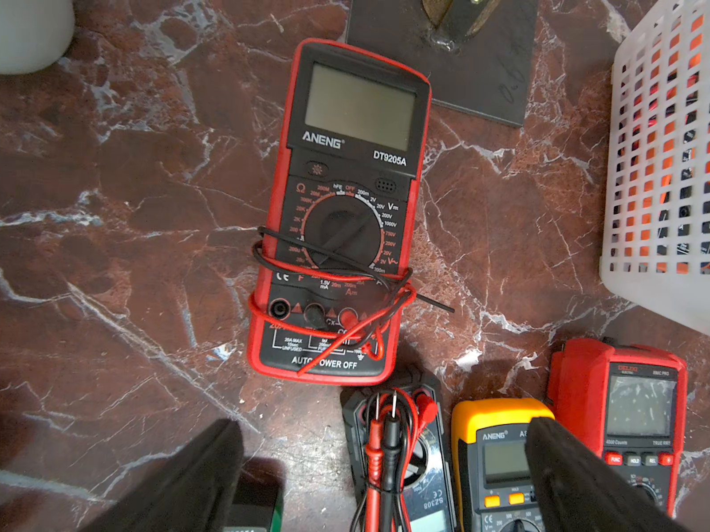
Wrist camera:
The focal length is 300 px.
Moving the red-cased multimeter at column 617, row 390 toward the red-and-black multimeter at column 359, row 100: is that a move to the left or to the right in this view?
Left.
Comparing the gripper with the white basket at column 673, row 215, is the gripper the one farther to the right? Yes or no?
No.
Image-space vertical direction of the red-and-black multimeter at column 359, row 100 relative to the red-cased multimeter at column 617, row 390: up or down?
Up.
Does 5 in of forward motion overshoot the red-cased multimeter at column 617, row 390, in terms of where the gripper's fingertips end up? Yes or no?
Yes.
